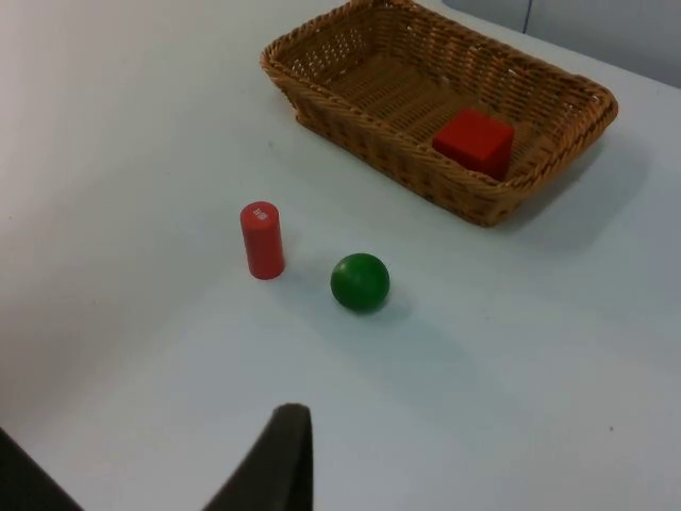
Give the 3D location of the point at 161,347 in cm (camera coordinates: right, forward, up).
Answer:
(-13.0, 47.4, -5.4)

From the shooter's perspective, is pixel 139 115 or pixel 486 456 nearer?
pixel 486 456

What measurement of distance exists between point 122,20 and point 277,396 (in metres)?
0.56

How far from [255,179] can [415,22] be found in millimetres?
246

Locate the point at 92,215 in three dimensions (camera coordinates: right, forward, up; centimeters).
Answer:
(-21.3, 56.4, 5.1)

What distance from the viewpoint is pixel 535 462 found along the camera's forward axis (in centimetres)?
41.6

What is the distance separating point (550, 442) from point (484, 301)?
0.12m

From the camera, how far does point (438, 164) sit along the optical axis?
513 mm

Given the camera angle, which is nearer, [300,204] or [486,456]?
[486,456]

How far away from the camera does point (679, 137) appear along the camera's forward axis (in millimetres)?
636

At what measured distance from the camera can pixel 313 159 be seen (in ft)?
2.02

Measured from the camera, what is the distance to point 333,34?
2.190ft

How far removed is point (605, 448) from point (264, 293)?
264 millimetres

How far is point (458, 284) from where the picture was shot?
1.684 ft

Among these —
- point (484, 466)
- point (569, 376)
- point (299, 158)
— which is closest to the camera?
point (484, 466)

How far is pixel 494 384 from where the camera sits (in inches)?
17.86

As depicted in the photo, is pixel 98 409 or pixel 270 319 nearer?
pixel 98 409

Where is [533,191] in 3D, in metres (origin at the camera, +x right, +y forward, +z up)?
(0.151, 0.507, 0.065)

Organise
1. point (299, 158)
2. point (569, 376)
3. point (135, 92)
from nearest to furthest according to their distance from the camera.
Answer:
point (569, 376), point (299, 158), point (135, 92)

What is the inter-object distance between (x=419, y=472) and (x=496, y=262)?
19.4 cm

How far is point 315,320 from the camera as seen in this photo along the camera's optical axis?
1.606 feet

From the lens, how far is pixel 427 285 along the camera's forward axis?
0.51 meters

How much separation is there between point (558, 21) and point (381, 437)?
1.883 ft
